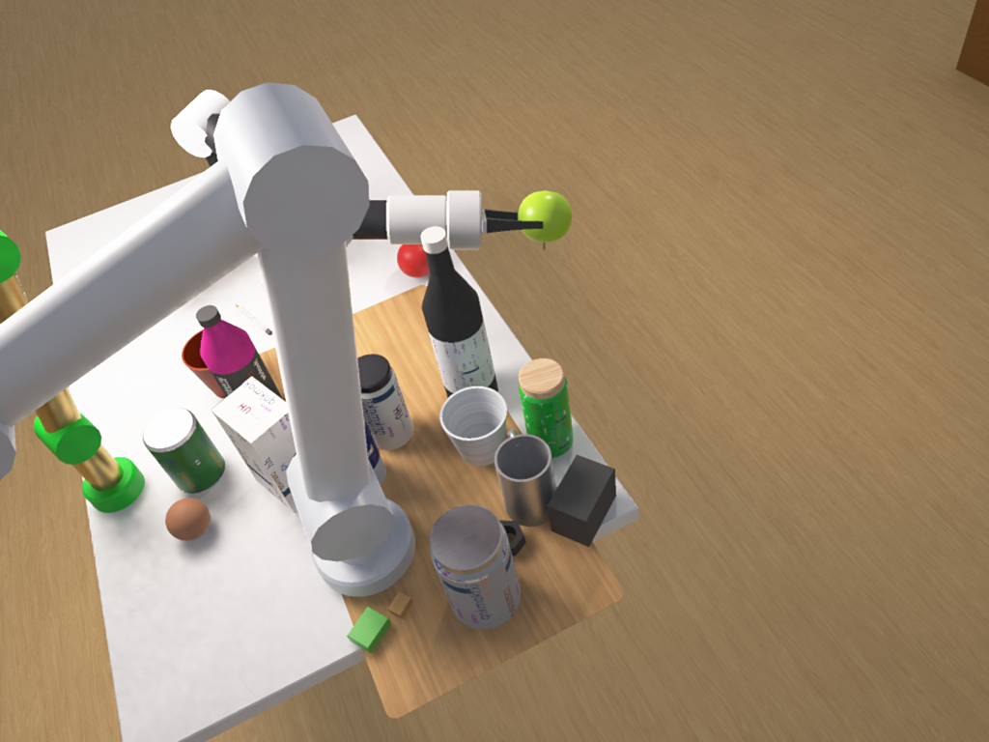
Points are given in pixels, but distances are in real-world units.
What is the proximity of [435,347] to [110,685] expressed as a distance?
124.5 centimetres

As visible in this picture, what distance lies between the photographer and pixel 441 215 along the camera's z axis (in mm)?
1053

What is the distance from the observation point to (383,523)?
37.16 inches

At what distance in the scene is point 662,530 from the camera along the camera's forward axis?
1.844 metres

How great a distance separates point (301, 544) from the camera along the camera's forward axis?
1083 millimetres

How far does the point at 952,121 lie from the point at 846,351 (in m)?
1.090

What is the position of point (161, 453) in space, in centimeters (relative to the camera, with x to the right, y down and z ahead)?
(-43.9, 10.9, 108.3)

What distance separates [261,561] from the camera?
107.5 centimetres

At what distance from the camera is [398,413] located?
111.4 centimetres

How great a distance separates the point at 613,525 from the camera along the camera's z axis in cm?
105.0

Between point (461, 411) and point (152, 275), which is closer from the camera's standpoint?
point (152, 275)

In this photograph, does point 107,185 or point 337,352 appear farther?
point 107,185

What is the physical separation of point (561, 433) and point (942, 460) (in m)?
1.220

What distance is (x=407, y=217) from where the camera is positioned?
1051mm

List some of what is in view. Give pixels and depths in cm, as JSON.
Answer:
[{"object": "can", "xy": [183, 450], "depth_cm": 109.2}]

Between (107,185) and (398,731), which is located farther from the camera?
(107,185)

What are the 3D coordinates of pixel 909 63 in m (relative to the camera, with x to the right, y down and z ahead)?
(1.455, -1.079, 2.883)

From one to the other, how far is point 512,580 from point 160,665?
1.470 ft
